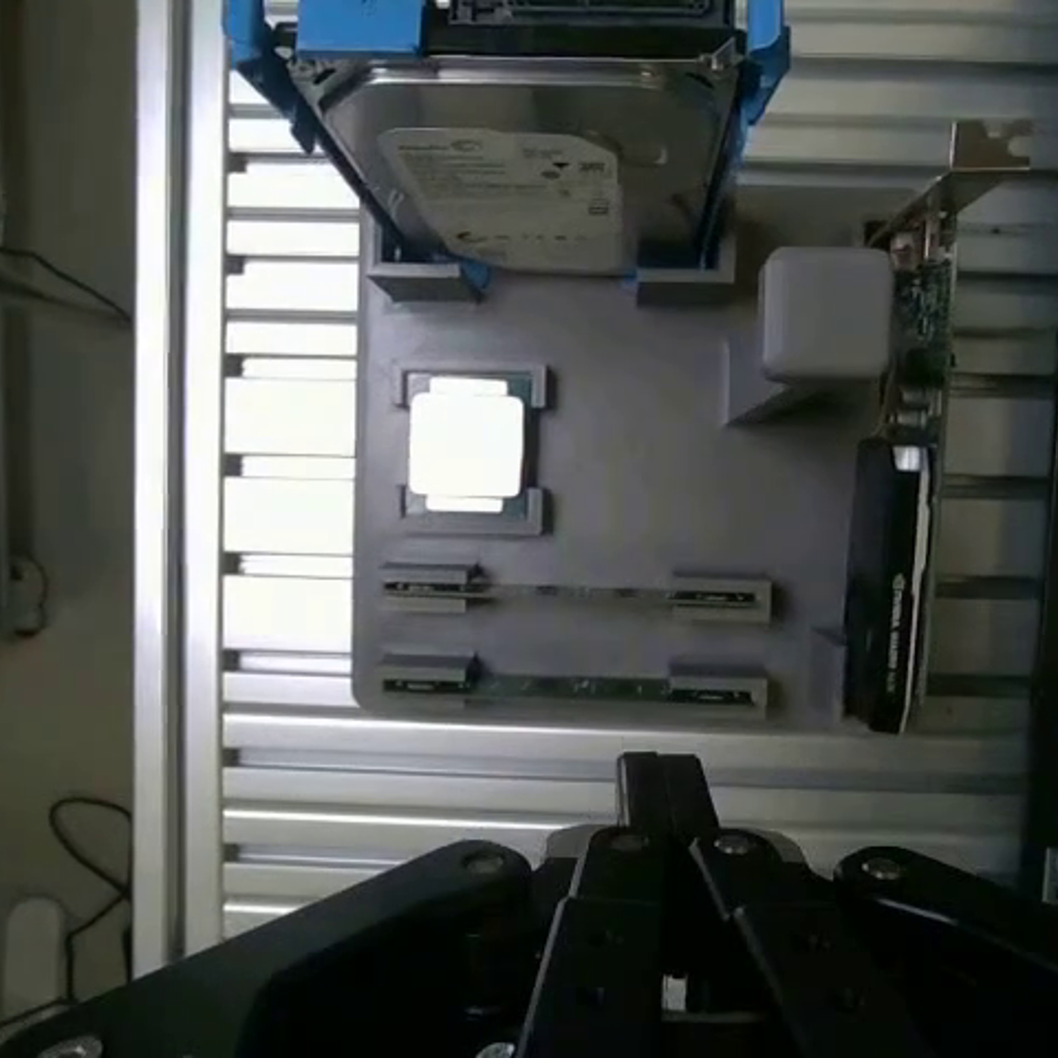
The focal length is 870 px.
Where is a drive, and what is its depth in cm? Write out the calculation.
Location: (525, 166)
Edges: (355, 165), (717, 165)
Size in the image = 717 − 355 = 362 px
Physical size ≈ 9.6 cm
Depth = focal length × physical size / size in the image = 870 × 9.6 / 362 = 23.1 cm
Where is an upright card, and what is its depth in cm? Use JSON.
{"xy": [895, 574], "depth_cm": 26.0}
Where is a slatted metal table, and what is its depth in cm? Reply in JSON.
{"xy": [292, 772], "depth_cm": 35.5}
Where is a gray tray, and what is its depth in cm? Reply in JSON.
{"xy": [611, 488], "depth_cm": 33.3}
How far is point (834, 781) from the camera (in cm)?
34.3
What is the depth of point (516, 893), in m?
0.100
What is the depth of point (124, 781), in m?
1.240
